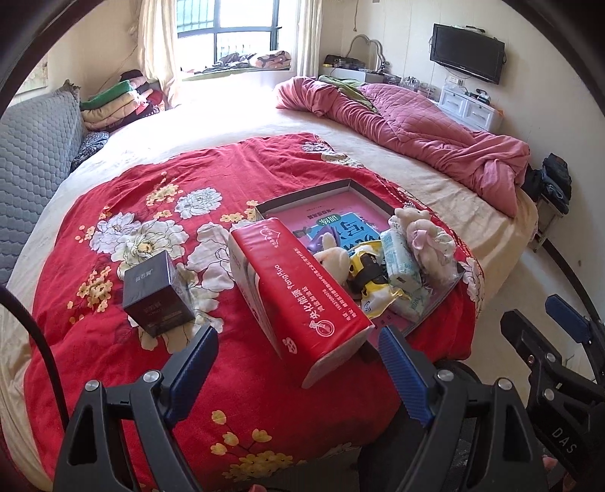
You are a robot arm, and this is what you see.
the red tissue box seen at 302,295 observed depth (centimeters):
20.9
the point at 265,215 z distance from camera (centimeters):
39.4
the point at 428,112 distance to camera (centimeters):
70.8
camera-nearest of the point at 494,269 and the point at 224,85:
point at 494,269
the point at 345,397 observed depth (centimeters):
22.6
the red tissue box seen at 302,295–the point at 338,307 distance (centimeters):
3.4
